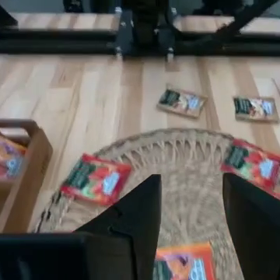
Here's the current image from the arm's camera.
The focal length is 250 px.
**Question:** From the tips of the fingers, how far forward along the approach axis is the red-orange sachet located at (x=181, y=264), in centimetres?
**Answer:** 12.3 cm.

